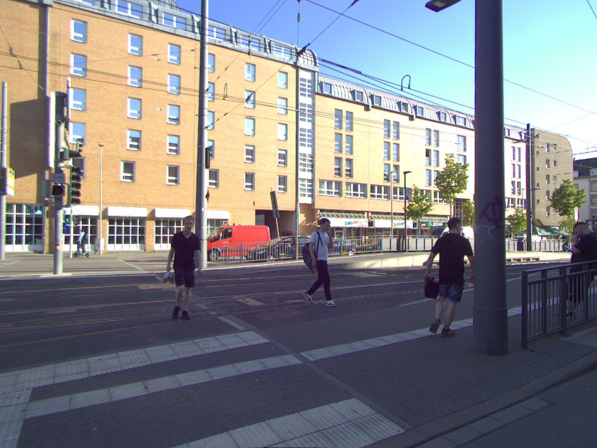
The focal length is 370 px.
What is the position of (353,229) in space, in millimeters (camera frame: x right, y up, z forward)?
(6960, -715, 46229)

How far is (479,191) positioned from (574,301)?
124 inches

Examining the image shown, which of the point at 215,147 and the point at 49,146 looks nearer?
the point at 49,146

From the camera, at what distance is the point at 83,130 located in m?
30.7

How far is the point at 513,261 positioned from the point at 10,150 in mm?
35544

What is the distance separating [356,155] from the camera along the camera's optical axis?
4549cm

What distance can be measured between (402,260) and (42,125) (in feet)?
97.1

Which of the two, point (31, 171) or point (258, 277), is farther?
point (31, 171)

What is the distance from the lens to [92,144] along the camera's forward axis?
1218 inches

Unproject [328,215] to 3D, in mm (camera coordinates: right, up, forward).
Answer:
(3541, 908, 42624)

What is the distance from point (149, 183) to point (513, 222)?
4667 cm

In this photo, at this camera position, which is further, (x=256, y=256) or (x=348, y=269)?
(x=256, y=256)

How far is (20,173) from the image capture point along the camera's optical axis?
93.4ft

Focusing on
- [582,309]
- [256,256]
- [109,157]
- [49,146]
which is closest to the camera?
[582,309]

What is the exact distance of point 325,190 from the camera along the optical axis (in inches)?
1708

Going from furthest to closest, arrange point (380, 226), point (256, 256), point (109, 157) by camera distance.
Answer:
point (380, 226) > point (109, 157) > point (256, 256)

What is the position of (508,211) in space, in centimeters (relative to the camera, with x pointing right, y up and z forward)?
(2916, 163, 5160)

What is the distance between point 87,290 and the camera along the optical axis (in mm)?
8814

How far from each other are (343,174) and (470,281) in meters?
40.1

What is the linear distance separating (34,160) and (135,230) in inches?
452

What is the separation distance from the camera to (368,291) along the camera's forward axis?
29.8ft

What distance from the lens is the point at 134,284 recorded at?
10015 millimetres

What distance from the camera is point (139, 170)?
32777mm
